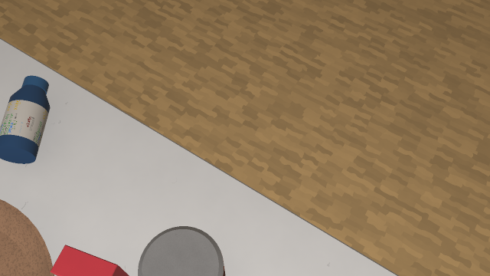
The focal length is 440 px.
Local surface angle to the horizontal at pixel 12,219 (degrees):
45
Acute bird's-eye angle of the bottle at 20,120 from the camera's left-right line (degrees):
89
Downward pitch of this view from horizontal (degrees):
61
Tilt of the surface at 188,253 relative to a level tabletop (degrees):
0
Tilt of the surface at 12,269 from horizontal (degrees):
0
